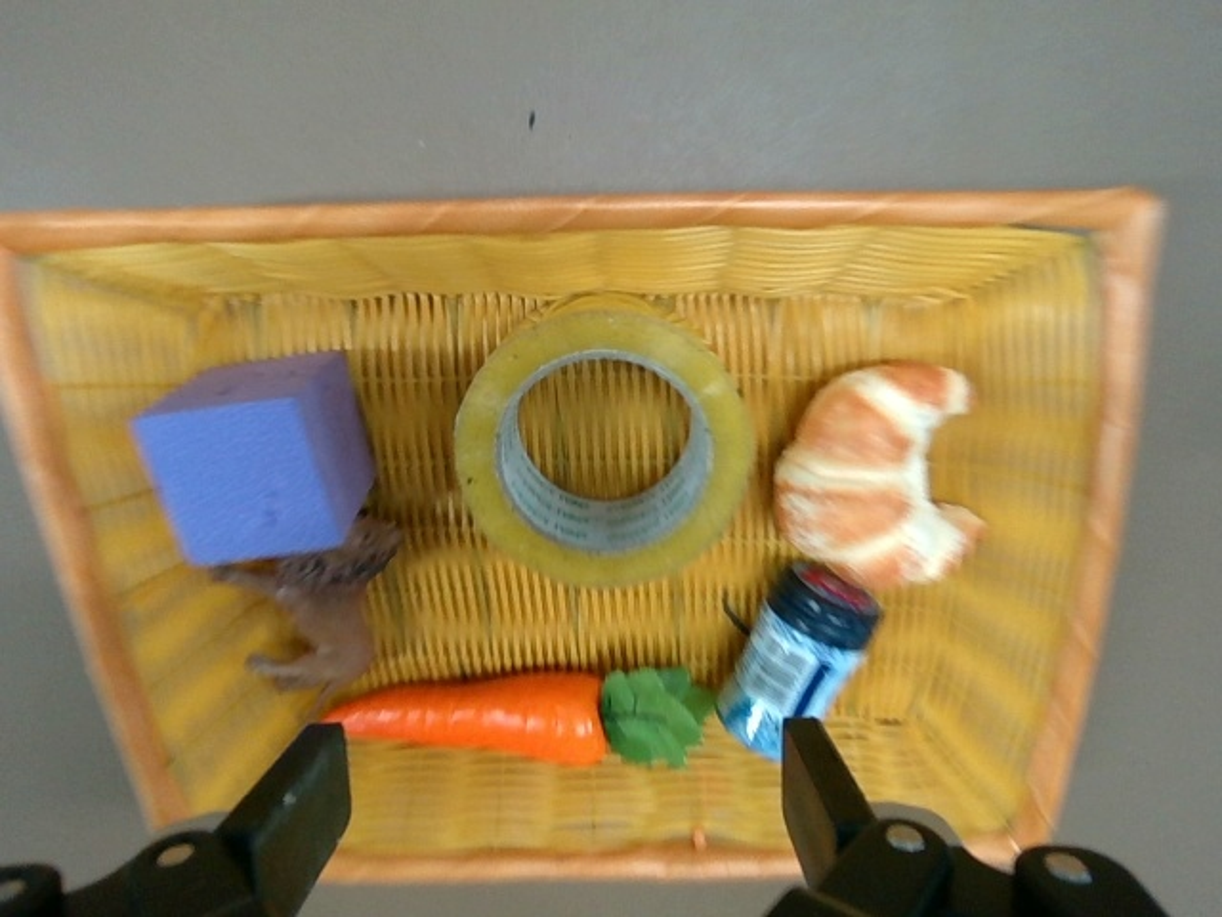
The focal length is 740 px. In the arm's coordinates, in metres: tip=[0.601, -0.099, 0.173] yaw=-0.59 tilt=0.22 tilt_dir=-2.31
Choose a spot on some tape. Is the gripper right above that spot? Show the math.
Tape: pixel (579, 539)
Spot straight below the gripper: (599, 465)
Error right in the image ≈ -0.006 m
Error up in the image ≈ -0.016 m
Image right, in the arm's axes = (cos(yaw), sin(yaw)) = (cos(-0.59), sin(-0.59)) = (0.831, -0.556)
Image up, in the arm's axes = (-sin(yaw), cos(yaw)) = (0.556, 0.831)
Move = error right · image right + error up · image up = -0.006 · (0.831, -0.556) + (-0.016) · (0.556, 0.831) = (-0.014, -0.010) m
Target = tip + move = (0.601, -0.099) + (-0.014, -0.010) = (0.587, -0.109) m
Distance to move = √((-0.014)² + (-0.010)²) = 0.017 m
Lined up (within 0.02 m)? 0.017 < 0.02, so yes
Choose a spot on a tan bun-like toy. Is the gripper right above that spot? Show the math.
Tan bun-like toy: pixel (854, 507)
Spot straight below the gripper: (599, 465)
Error right in the image ≈ 0.101 m
Error up in the image ≈ -0.001 m
Image right, in the arm's axes = (cos(yaw), sin(yaw)) = (cos(-0.59), sin(-0.59)) = (0.831, -0.556)
Image up, in the arm's axes = (-sin(yaw), cos(yaw)) = (0.556, 0.831)
Move = error right · image right + error up · image up = 0.101 · (0.831, -0.556) + (-0.001) · (0.556, 0.831) = (0.083, -0.057) m
Target = tip + move = (0.601, -0.099) + (0.083, -0.057) = (0.684, -0.156) m
Distance to move = √(0.083² + (-0.057)²) = 0.101 m
Lined up (within 0.02 m)? 0.101 ≥ 0.02, so no
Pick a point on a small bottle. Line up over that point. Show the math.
Small bottle: pixel (816, 621)
Spot straight below the gripper: (599, 465)
Error right in the image ≈ 0.092 m
Error up in the image ≈ -0.056 m
Image right, in the arm's axes = (cos(yaw), sin(yaw)) = (cos(-0.59), sin(-0.59)) = (0.831, -0.556)
Image up, in the arm's axes = (-sin(yaw), cos(yaw)) = (0.556, 0.831)
Move = error right · image right + error up · image up = 0.092 · (0.831, -0.556) + (-0.056) · (0.556, 0.831) = (0.045, -0.098) m
Target = tip + move = (0.601, -0.099) + (0.045, -0.098) = (0.646, -0.197) m
Distance to move = √(0.045² + (-0.098)²) = 0.108 m
Lined up before moving (within 0.02 m)? 0.108 ≥ 0.02, so no
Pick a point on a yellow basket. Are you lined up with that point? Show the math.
Yellow basket: pixel (1020, 291)
Spot straight below the gripper: (599, 465)
Error right in the image ≈ 0.160 m
Error up in the image ≈ 0.079 m
Image right, in the arm's axes = (cos(yaw), sin(yaw)) = (cos(-0.59), sin(-0.59)) = (0.831, -0.556)
Image up, in the arm's axes = (-sin(yaw), cos(yaw)) = (0.556, 0.831)
Move = error right · image right + error up · image up = 0.160 · (0.831, -0.556) + 0.079 · (0.556, 0.831) = (0.177, -0.023) m
Target = tip + move = (0.601, -0.099) + (0.177, -0.023) = (0.778, -0.122) m
Distance to move = √(0.177² + (-0.023)²) = 0.178 m
Lined up (within 0.02 m)? 0.178 ≥ 0.02, so no
